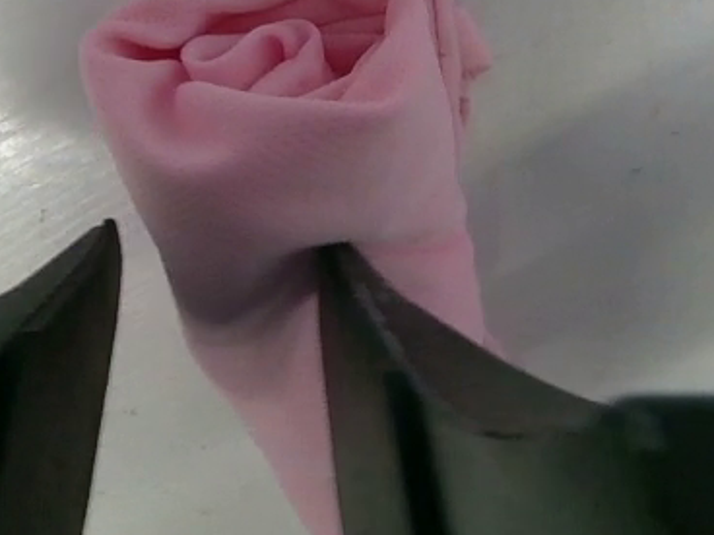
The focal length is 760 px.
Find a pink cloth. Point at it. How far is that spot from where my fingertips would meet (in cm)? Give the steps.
Where the fingertips would meet: pixel (219, 248), depth ≈ 14.9 cm
Pink cloth: pixel (280, 84), depth ≈ 14.1 cm
Ahead = object depth - fingertip depth = 14.1 - 14.9 = -0.8 cm
Right of the fingertips ≈ 1.2 cm
Down from the fingertips ≈ -3.1 cm
Distance = √(ahead² + right² + down²) = √((-0.8)² + 1.2² + (-3.1)²) = 3.4 cm
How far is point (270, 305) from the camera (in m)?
0.154
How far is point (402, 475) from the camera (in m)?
0.069
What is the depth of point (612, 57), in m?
0.182
